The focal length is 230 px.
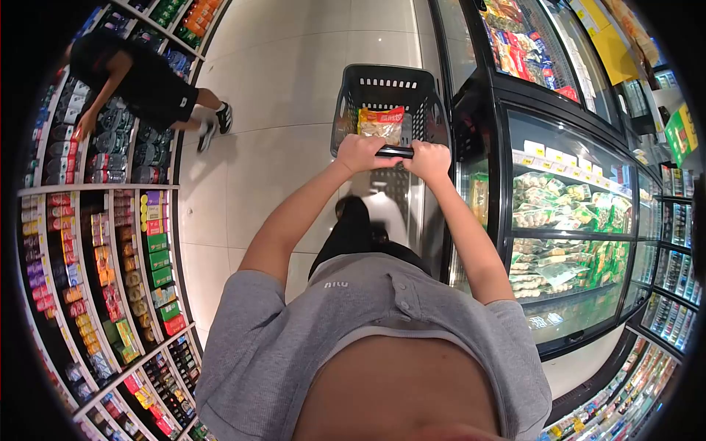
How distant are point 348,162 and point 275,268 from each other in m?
0.255

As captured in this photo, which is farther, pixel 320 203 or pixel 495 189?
pixel 495 189

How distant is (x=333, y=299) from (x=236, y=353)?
0.111m

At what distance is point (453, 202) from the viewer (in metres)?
0.407

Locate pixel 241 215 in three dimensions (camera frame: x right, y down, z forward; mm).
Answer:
(-755, -90, 1262)

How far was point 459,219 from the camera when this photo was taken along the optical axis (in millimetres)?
388

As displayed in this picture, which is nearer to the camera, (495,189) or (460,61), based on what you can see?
(495,189)

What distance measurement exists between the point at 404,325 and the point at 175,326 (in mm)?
1796

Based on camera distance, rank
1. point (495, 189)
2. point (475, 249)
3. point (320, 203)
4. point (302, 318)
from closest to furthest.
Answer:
point (302, 318) < point (475, 249) < point (320, 203) < point (495, 189)

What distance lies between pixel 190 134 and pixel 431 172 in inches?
63.21

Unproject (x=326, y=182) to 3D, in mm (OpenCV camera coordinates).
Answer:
(-67, -89, 414)

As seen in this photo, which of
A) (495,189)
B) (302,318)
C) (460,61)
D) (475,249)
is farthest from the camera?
(460,61)

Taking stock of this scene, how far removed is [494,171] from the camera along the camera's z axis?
1.567 feet

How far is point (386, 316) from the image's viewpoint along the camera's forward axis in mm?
199

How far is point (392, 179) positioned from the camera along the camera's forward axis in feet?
4.072

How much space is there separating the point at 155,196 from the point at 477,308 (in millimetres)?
1817

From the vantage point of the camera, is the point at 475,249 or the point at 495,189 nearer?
the point at 475,249

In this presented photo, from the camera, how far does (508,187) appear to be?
464 mm

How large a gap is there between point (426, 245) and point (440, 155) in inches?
34.91

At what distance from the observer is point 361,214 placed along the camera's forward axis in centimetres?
98.5

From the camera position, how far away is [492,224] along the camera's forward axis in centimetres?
49.9

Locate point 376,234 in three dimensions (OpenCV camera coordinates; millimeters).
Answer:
(73, 25, 1227)

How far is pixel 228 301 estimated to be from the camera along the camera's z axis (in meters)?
0.205
